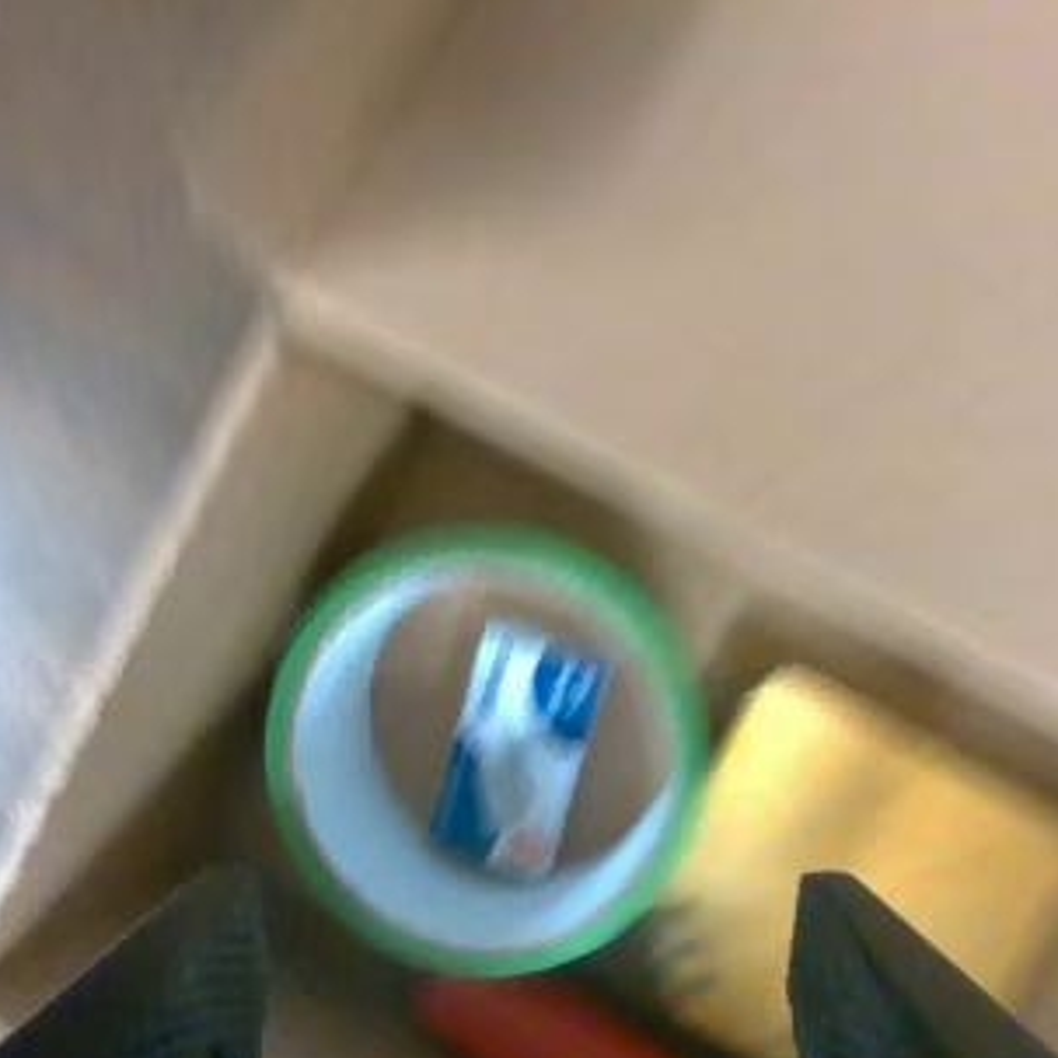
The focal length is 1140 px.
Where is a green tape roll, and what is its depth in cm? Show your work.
Pixel: (476, 927)
Endpoints: (487, 529), (487, 975)
Span in pixels = 975 - 529 = 446 px
Actual span ≈ 9.0 cm
Distance from the camera = focal length · actual span / span in pixels = 1140 · 9.0 / 446 = 23.0 cm
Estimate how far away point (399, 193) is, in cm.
17.5
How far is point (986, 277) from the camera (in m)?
0.17
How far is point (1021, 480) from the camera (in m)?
0.16
